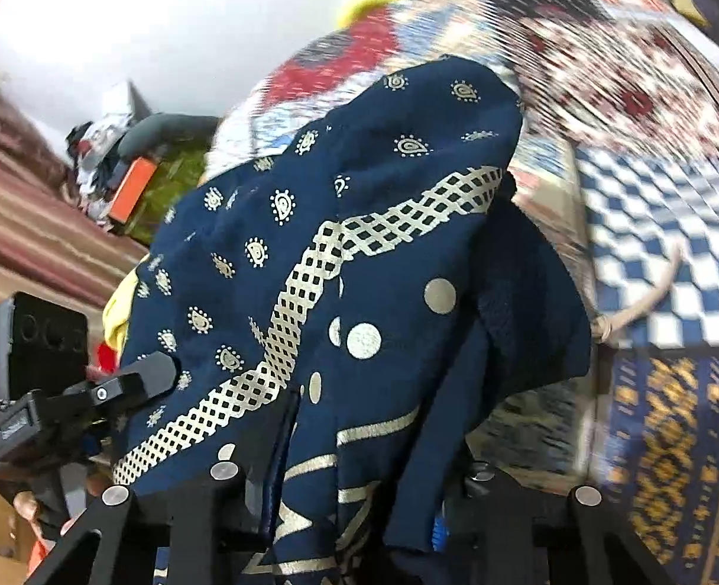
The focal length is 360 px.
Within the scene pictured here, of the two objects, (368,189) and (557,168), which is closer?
(368,189)

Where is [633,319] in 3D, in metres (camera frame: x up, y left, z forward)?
(-0.010, -0.119, 0.125)

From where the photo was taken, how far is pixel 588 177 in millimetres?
182

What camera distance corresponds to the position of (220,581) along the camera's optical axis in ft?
0.145

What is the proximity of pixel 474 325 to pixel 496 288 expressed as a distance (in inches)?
0.47

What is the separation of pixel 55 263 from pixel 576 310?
2.019m

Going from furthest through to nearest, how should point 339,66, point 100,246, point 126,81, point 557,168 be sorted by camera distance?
1. point 100,246
2. point 126,81
3. point 339,66
4. point 557,168

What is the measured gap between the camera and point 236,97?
4.478 feet

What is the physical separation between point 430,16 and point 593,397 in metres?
0.457

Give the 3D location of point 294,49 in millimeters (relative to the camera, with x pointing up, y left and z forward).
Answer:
(924, 236, 1145)

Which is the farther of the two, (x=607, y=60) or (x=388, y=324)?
(x=607, y=60)

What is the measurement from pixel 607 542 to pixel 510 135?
0.379 ft

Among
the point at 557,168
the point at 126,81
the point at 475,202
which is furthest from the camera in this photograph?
the point at 126,81

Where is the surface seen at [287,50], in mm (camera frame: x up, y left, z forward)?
(927, 264, 1148)

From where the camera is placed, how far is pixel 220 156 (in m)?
0.516

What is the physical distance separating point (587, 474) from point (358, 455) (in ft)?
0.362

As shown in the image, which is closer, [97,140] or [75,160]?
[97,140]

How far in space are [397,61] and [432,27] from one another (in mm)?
69

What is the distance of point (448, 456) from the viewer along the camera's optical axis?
0.078 meters

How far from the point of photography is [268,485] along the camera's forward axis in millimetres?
72

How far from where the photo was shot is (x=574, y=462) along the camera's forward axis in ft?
0.402

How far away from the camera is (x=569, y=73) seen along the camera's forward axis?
9.35 inches

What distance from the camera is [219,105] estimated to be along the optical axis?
140.1 centimetres
